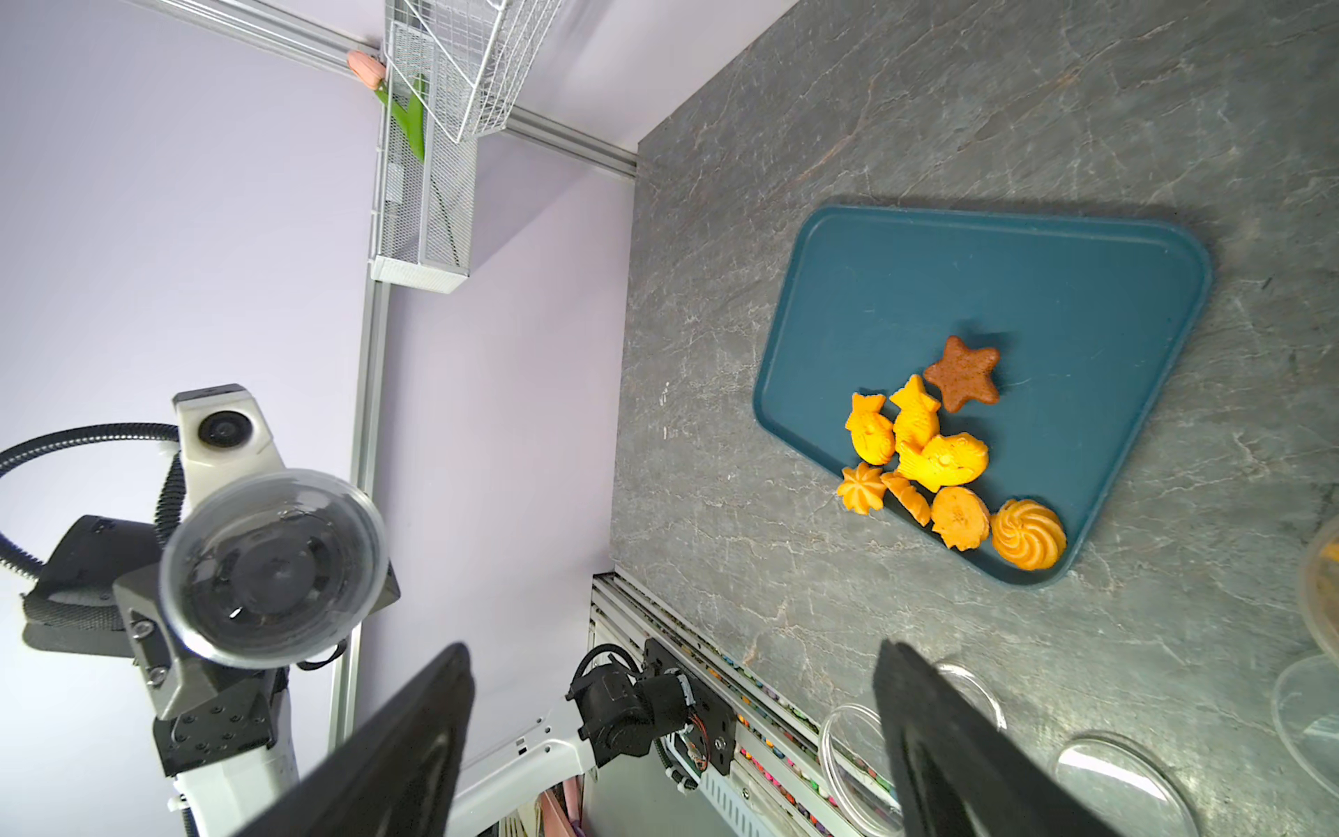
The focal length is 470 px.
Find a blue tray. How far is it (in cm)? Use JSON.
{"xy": [1081, 294], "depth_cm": 29.5}
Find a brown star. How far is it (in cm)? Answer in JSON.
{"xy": [959, 373], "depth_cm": 33.8}
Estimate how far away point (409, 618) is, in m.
0.704
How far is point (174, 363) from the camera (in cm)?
56.1
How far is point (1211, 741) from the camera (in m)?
0.243
